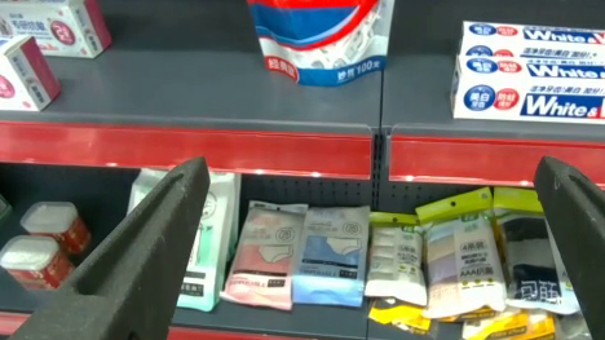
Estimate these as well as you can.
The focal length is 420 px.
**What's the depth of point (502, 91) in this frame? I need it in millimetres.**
339 millimetres

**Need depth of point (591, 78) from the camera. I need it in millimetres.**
326 millimetres

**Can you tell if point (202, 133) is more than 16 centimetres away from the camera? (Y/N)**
Y

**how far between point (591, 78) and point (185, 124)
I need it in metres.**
0.337 metres

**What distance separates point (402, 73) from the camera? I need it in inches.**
17.2 inches

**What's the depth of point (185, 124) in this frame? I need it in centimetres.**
38.6 centimetres

